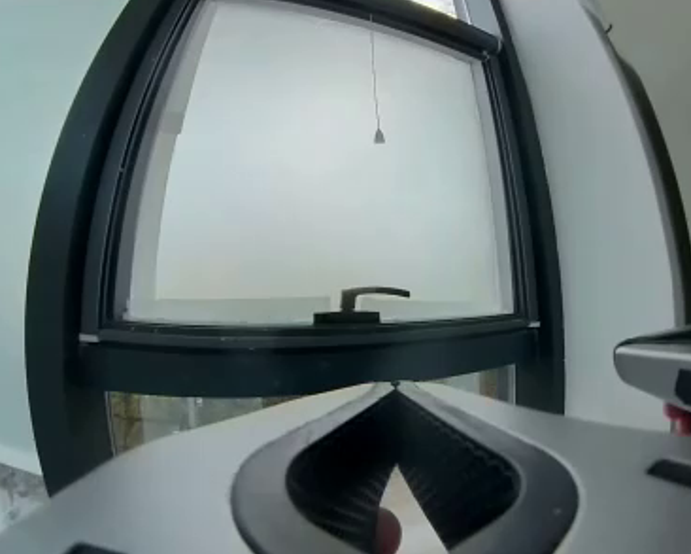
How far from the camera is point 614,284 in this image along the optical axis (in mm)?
400

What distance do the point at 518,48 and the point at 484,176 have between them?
1.443ft

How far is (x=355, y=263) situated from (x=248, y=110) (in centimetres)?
38.4

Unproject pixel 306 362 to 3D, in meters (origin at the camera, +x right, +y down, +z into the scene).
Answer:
(-0.062, 0.134, 0.449)

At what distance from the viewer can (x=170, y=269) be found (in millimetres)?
473

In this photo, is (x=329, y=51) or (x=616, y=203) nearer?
(x=616, y=203)

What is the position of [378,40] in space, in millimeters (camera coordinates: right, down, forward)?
(68, -630, 616)

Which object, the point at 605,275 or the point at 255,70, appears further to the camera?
the point at 255,70

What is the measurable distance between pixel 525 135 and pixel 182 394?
88.0 cm

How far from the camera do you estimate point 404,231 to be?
58.0cm

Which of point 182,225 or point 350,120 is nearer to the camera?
point 182,225

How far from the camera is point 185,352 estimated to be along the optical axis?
41.1 centimetres

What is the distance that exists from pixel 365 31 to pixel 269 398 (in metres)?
0.877

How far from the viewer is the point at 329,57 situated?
0.578m

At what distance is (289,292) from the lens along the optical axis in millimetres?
515

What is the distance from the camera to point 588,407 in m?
0.443

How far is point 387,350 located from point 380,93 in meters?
0.579

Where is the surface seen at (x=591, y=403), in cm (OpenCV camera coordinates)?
(49.1, 27.7, 43.5)

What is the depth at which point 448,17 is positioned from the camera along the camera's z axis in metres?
0.553

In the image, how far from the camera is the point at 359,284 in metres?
0.546

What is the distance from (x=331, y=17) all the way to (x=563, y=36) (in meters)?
0.597
